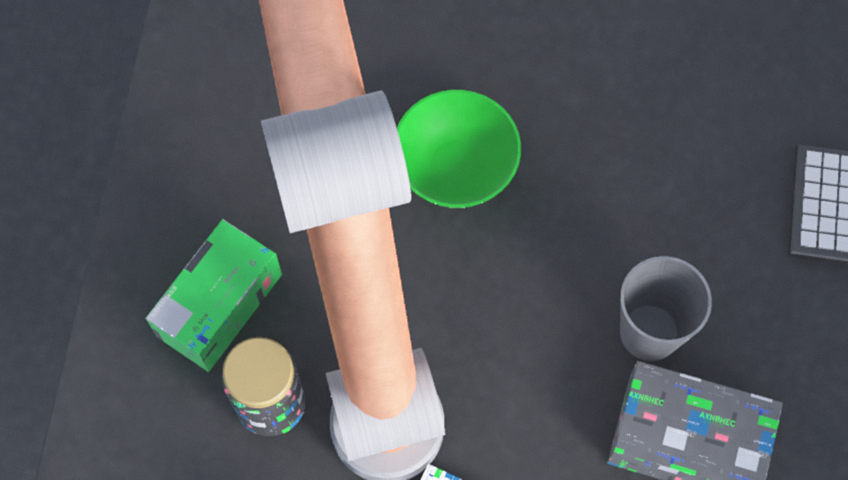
between pixel (46,84) and the jar at (264,386) which is further from camera
Answer: pixel (46,84)
How far into the scene is the bowl at (458,148), counting from the camera?
Answer: around 1.61 meters
Is pixel (425,322) in excess of 0.8 meters from the lens?
Answer: yes
Is it the case that pixel (42,195) lies farther from the camera than pixel (607,193)?
Answer: yes
how far away is the box at (215,295) from the camera in this shot
Answer: around 1.49 meters
the depth at pixel (689,422)?
Answer: around 1.45 meters
What depth does the camera see the cup at (662,307) at?
Answer: around 1.55 meters
